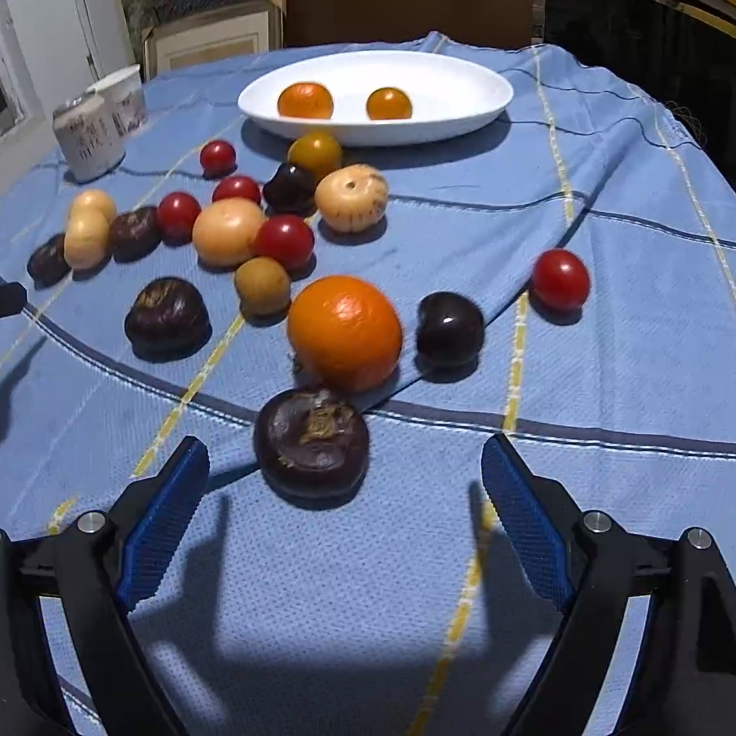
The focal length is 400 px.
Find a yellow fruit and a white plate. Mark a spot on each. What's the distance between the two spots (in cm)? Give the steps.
Yellow fruit: at (263, 282), depth ≈ 17.8 cm
White plate: at (458, 97), depth ≈ 34.4 cm
Difference across the image ≈ 26.3 cm
Depth difference = 34.4 - 17.8 = 16.6 cm
Total distance = sqrt(difference across the image^2 + depth difference^2) = sqrt(26.3^2 + 16.6^2) = 31.1 cm
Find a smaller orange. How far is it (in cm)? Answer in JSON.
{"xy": [385, 103], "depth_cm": 27.5}
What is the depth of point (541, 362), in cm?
16.0
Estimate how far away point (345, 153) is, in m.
0.29
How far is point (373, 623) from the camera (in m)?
0.10
